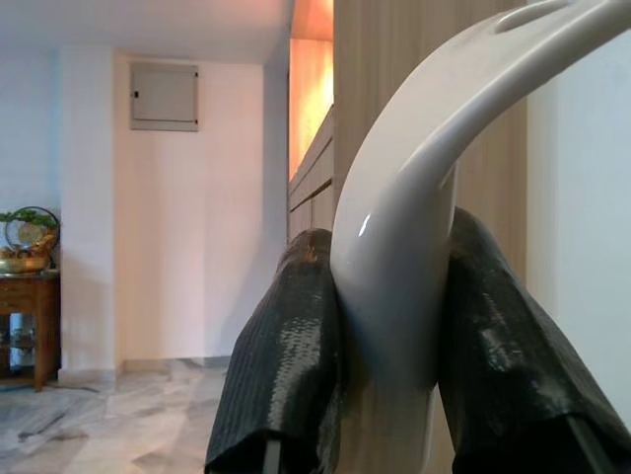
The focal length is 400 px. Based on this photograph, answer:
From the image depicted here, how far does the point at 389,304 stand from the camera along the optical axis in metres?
0.066

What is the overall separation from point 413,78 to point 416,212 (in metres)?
0.028

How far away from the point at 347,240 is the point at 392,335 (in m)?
0.018

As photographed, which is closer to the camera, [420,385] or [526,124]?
[420,385]

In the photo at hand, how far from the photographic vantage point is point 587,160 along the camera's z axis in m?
0.777

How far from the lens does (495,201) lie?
926mm

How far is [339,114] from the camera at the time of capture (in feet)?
2.962

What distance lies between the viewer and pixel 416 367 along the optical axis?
0.237 ft

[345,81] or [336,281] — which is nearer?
[336,281]

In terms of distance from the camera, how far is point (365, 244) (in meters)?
0.064

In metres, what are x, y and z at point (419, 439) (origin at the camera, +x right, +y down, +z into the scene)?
(0.022, 0.044, 0.083)

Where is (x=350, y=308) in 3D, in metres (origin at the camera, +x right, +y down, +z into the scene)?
(0.006, 0.014, 0.069)

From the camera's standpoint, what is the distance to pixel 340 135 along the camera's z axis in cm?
90.2

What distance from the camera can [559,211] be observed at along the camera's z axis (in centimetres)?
83.5

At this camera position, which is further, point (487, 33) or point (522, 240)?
point (522, 240)

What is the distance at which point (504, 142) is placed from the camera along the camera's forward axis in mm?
934

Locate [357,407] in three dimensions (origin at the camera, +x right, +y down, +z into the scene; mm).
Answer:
(8, 35, 77)

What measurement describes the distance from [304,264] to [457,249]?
0.093ft

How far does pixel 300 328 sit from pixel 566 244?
913 mm

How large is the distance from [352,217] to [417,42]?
97.0 cm
